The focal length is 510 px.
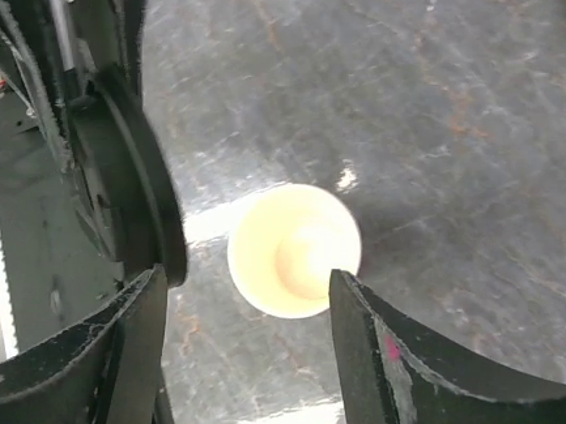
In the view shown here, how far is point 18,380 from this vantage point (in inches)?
2.82

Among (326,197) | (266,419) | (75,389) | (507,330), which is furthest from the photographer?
(266,419)

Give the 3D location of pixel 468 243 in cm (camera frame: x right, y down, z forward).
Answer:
(14.3, 2.4, 40.4)

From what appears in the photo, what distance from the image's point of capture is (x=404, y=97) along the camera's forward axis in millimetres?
435

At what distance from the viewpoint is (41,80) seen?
160mm

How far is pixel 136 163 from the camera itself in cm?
16.0

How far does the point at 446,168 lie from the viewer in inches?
16.42

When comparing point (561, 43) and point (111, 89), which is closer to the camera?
point (111, 89)

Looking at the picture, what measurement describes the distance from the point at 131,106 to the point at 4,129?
0.43m

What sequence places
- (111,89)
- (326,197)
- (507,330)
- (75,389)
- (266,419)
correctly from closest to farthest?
(75,389) → (111,89) → (326,197) → (507,330) → (266,419)

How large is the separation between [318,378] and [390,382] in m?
0.34

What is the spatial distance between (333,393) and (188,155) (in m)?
0.24

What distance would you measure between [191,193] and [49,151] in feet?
0.53

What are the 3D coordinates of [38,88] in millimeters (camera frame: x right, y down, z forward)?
(-81, -41, 165)

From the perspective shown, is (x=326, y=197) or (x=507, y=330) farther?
(x=507, y=330)

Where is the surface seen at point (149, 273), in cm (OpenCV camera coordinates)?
(-3.7, 1.7, 14.0)

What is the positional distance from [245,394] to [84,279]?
7.25 inches

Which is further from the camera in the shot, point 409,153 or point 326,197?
point 409,153

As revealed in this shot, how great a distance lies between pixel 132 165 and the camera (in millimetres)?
161

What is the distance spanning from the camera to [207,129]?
18.50 inches

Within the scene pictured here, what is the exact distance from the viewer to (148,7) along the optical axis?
0.51 m

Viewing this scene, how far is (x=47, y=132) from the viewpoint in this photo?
17.9 cm

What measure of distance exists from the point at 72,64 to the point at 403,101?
316 millimetres
